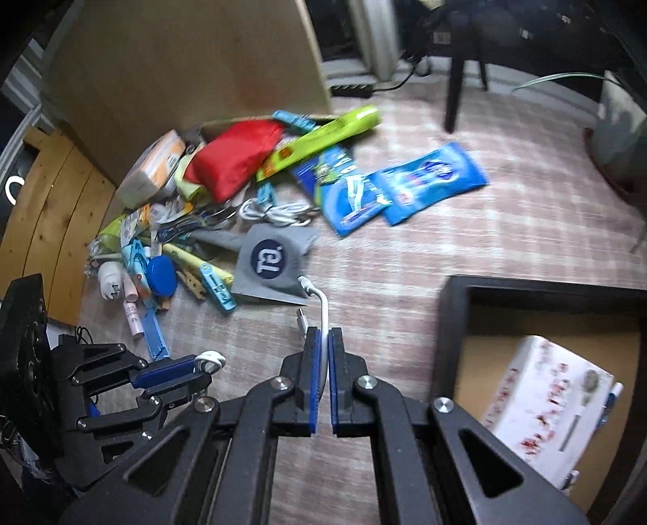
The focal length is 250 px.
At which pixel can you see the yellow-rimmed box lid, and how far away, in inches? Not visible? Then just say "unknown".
unknown

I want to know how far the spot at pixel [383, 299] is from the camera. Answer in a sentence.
Looking through the camera, the spot at pixel [383, 299] is about 7.4 in away.

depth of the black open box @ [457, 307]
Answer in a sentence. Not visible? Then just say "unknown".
Looking through the camera, the black open box @ [457, 307] is about 5.3 in away.

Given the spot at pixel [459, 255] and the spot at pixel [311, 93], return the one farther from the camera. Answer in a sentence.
Ranking the spot at pixel [459, 255] and the spot at pixel [311, 93] by depth, the farther comes out as the spot at pixel [311, 93].

